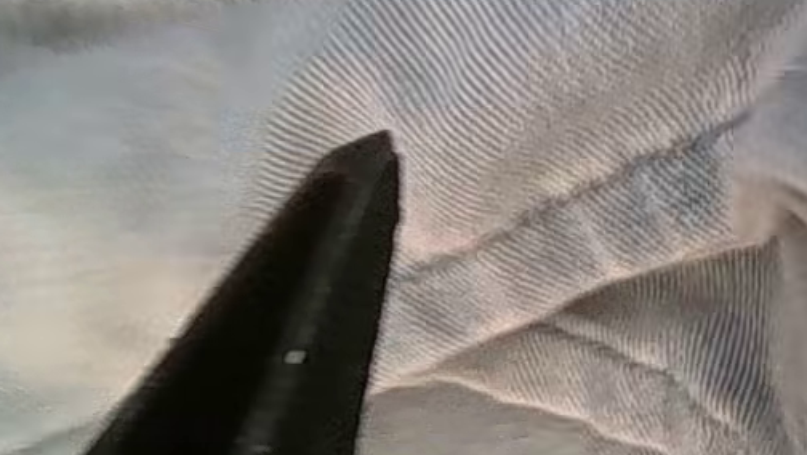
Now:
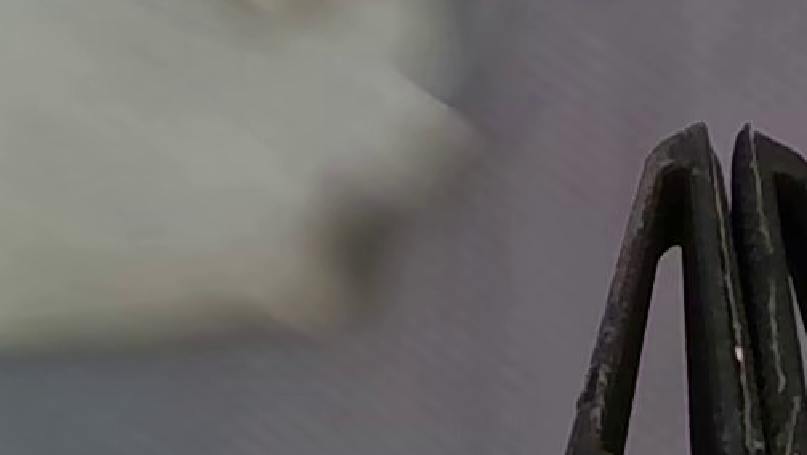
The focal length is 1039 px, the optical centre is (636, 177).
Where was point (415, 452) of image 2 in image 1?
out of view
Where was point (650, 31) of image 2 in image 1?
out of view
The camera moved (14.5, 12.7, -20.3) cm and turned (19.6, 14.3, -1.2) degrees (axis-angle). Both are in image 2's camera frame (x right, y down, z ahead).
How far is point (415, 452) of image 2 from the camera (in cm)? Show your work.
Same point in image 1: out of view, so can't triangulate
Estimated depth ~ 37.4 cm
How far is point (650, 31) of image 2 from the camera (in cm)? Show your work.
Same point in image 1: out of view, so can't triangulate
Estimated depth ~ 37.5 cm
